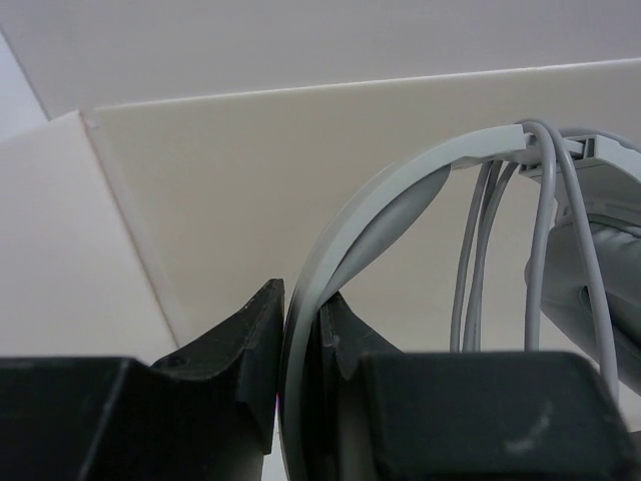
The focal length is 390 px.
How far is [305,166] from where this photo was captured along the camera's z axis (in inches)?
18.43

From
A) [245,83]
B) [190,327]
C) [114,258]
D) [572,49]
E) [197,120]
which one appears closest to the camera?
[572,49]

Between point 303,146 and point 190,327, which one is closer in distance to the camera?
point 303,146

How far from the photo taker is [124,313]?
0.61 m

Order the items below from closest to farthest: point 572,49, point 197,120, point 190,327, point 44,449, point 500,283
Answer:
point 44,449 < point 572,49 < point 197,120 < point 500,283 < point 190,327

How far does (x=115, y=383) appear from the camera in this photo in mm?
32

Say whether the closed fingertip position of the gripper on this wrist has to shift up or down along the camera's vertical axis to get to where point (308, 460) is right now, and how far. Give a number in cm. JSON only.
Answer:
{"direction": "down", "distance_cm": 5.0}

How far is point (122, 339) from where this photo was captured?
1.988ft

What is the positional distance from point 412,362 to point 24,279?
0.54 meters

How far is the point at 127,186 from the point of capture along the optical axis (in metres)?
0.55

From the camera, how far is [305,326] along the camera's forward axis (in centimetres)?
11.4

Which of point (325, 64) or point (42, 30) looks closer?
point (325, 64)

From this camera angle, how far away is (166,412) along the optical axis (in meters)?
0.04

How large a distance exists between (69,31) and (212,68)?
176 millimetres

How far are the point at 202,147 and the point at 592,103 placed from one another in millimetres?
422

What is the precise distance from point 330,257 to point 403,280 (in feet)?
1.41

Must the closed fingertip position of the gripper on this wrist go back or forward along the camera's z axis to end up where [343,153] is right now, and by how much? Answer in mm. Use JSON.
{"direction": "forward", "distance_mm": 299}

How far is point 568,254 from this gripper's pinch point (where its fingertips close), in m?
0.12

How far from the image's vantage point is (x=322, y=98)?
0.42 metres

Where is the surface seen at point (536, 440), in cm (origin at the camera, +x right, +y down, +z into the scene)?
(1.6, 1.5, 2.9)

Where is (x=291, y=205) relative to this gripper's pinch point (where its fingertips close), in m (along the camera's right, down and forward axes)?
(-0.034, -0.068, 0.354)

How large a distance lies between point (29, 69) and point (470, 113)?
527 mm

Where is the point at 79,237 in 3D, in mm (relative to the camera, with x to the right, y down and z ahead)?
(-325, -11, 518)

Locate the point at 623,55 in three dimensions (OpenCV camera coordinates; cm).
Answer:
(27.2, -17.3, 35.2)

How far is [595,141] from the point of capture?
0.474 feet

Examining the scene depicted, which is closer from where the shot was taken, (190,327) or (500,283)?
(500,283)
